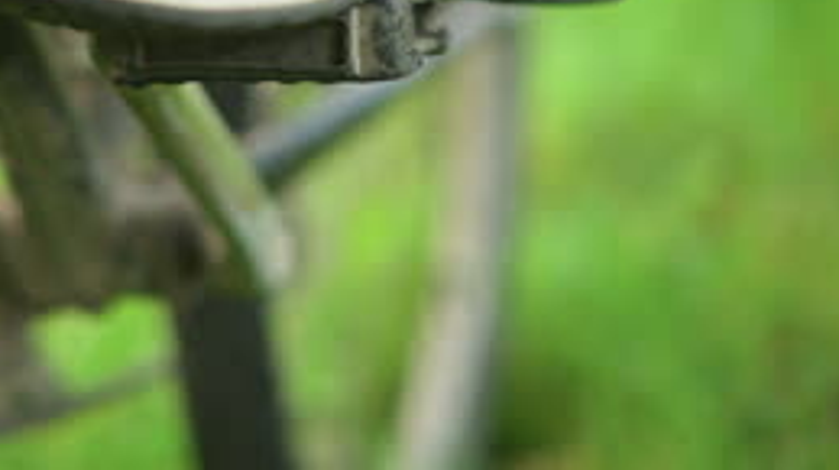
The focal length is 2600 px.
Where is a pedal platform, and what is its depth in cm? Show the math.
Location: (289, 50)
Edges: (98, 63), (445, 30)
Span in the image = sqrt((445 - 98)**2 + (63 - 30)**2) = 349 px
Real span ~ 12.7 cm
Depth = focal length * real span / span in the image = 2600 * 12.7 / 349 = 94.6 cm
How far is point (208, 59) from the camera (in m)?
0.930
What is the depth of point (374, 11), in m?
0.968
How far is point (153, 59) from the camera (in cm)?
93.2
